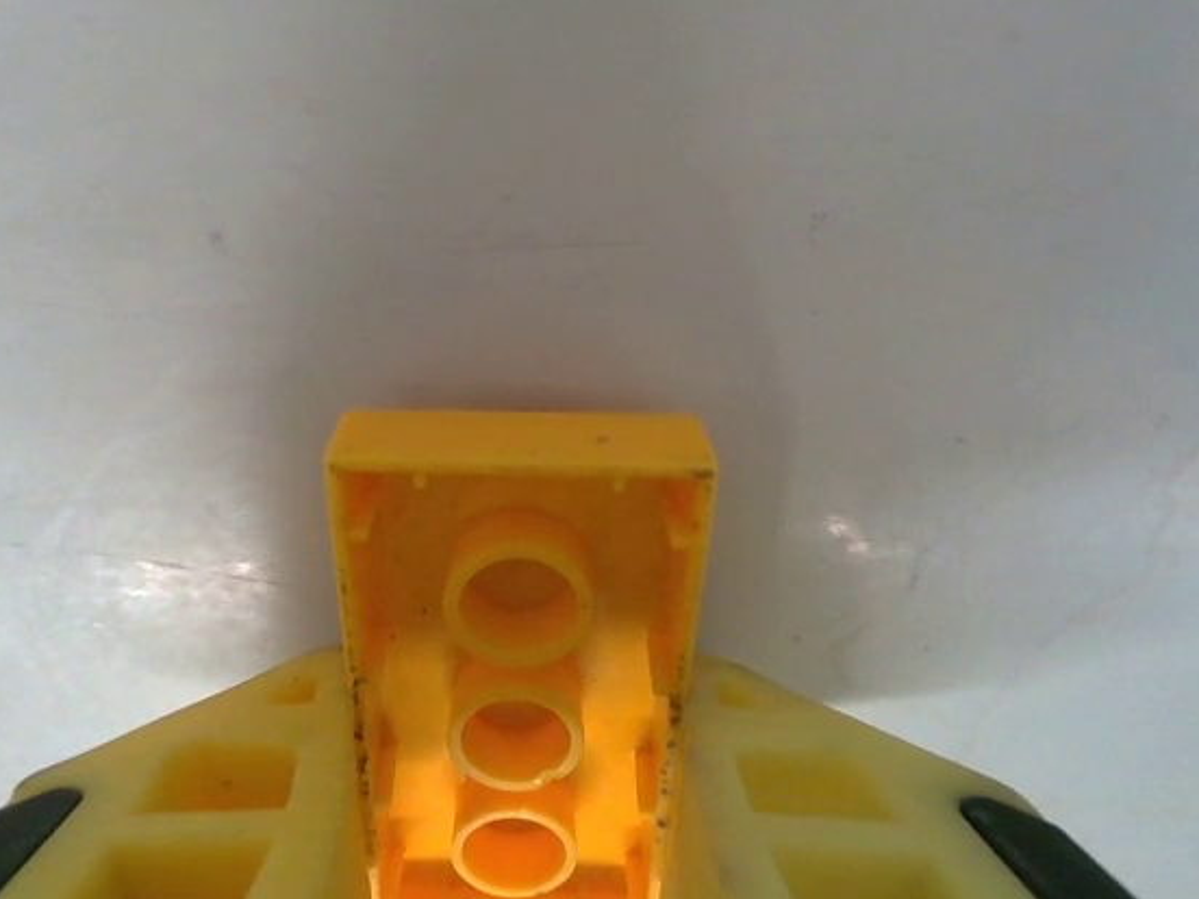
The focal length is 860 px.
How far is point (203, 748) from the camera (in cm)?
7.1
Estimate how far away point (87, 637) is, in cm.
9.4
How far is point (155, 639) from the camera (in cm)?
9.4
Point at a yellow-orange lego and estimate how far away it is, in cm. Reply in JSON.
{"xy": [522, 548], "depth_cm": 7.2}
